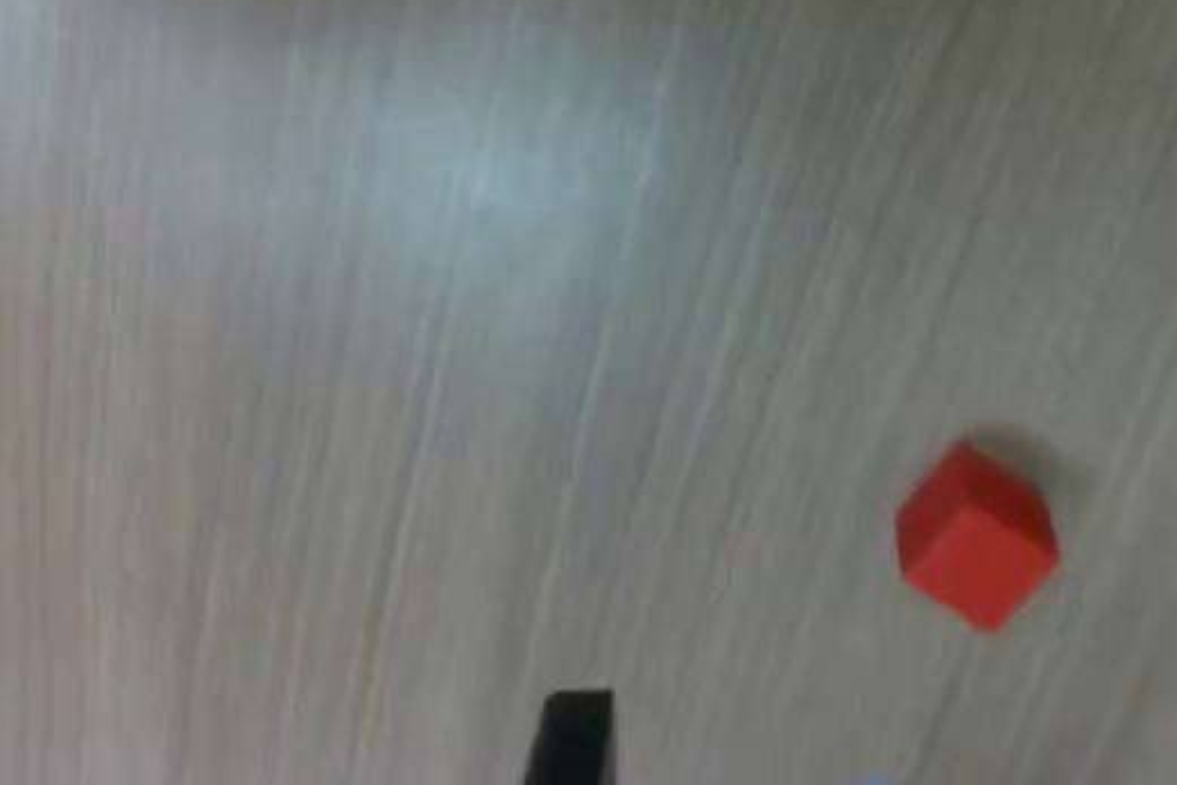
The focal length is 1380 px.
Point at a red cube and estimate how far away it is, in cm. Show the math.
Location: (974, 530)
Endpoints: (917, 491), (1035, 587)
Span in pixels = sqrt((1035 - 917)^2 + (587 - 491)^2) = 152 px
Real span ≈ 3.3 cm
Distance from the camera = focal length * real span / span in pixels = 1380 * 3.3 / 152 = 30.0 cm
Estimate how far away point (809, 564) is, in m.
0.339
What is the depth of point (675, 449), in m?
0.329
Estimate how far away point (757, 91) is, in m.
0.294
